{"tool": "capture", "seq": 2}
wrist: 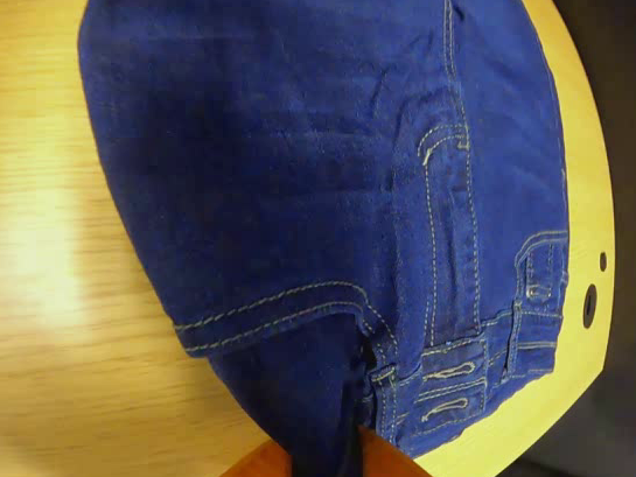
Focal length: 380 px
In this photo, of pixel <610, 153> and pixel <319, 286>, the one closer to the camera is pixel <319, 286>.
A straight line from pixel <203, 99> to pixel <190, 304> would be 8 cm long.
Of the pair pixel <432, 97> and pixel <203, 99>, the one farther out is pixel <432, 97>.
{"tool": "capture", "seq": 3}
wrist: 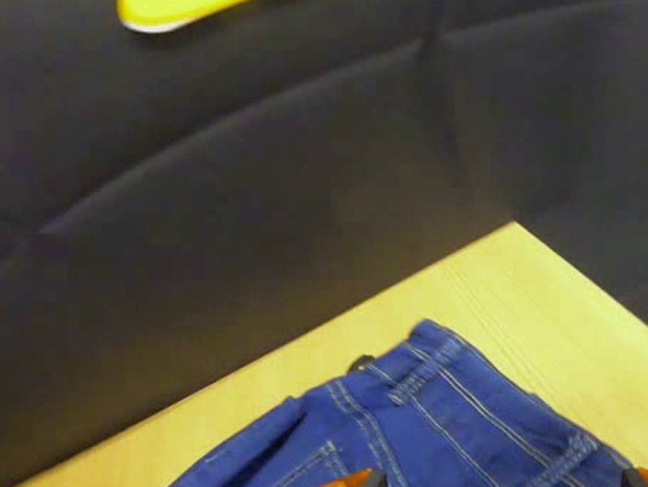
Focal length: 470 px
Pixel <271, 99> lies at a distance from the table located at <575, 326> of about 23 cm.
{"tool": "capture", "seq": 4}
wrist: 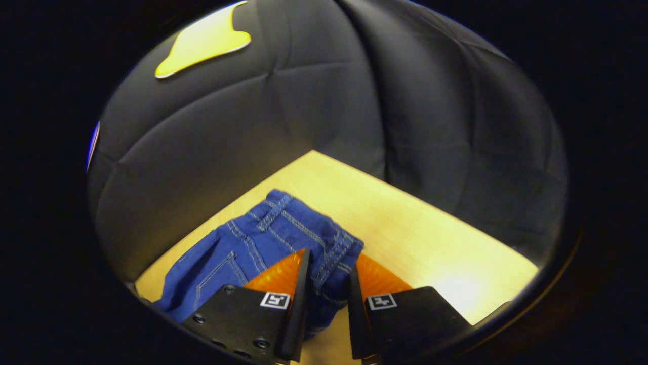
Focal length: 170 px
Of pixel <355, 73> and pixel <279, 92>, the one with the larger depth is pixel <355, 73>.
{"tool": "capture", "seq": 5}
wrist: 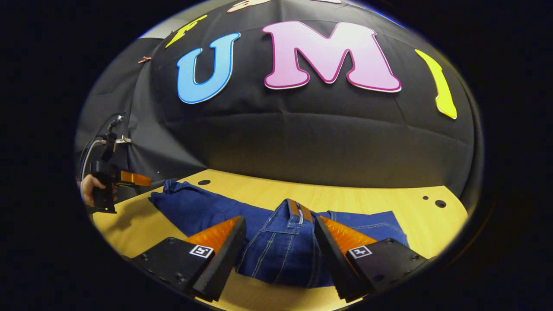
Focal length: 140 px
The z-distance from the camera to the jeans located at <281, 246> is 17 cm.
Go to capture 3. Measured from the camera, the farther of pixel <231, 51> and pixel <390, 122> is pixel <390, 122>.
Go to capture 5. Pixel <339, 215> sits 25 cm from the camera.
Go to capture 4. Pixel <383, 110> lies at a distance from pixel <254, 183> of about 40 cm.
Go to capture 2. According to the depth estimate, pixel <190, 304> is 12 cm from the camera.
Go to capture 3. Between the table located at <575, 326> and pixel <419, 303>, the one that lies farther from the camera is pixel <419, 303>.
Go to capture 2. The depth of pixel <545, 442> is 50 cm.
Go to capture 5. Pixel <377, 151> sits 31 cm from the camera.
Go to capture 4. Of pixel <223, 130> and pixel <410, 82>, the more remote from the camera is pixel <410, 82>.
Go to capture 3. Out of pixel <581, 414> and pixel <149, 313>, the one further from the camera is pixel <149, 313>.
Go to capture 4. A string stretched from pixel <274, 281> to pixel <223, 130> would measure 24 cm.
